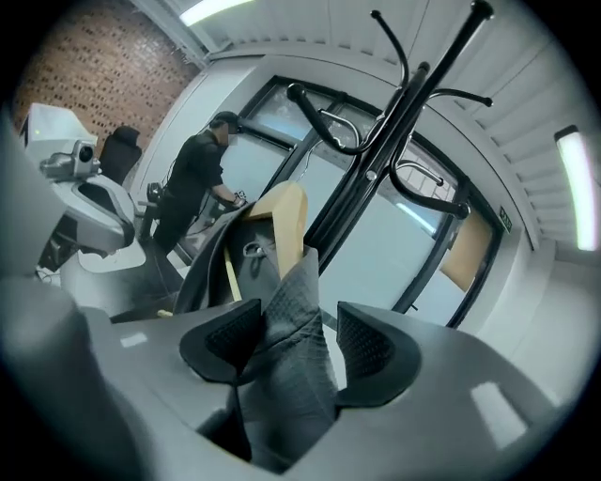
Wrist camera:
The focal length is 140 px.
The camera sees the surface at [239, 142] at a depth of 4.3 ft.
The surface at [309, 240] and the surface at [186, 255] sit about 6.7 ft from each other.
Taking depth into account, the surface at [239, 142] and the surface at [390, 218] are 5.7 ft apart.
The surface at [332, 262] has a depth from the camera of 4.1 ft.
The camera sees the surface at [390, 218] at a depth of 3.7 ft.
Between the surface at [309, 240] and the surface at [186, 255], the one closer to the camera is the surface at [309, 240].
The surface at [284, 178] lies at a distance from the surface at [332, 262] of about 2.9 ft.
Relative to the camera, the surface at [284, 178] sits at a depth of 4.1 ft.
